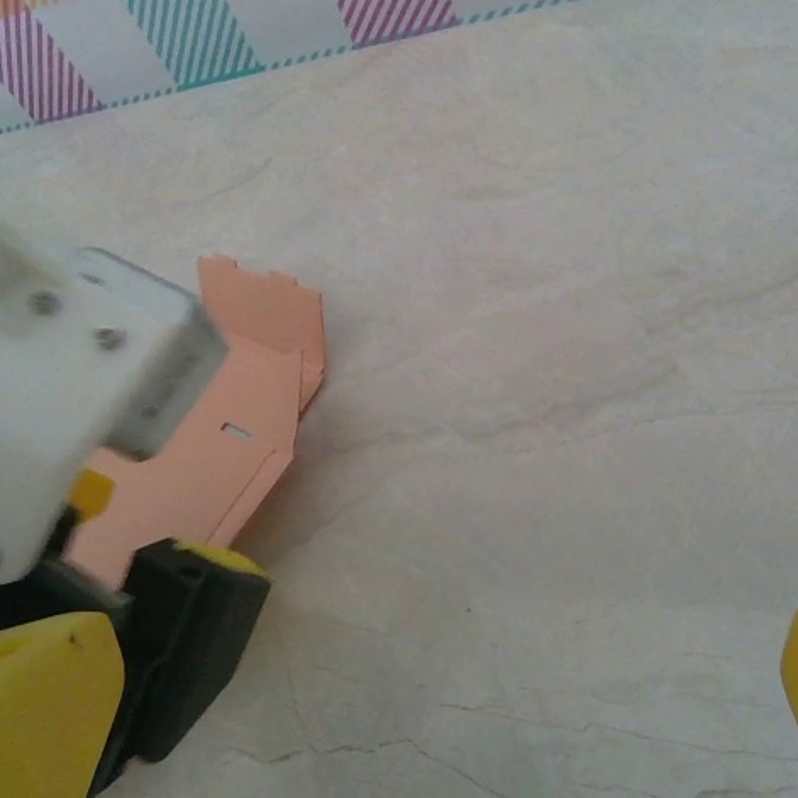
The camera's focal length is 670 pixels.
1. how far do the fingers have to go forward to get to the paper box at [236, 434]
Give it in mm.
~214 mm
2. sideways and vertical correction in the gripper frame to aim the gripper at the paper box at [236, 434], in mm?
left: 102 mm, then down: 89 mm
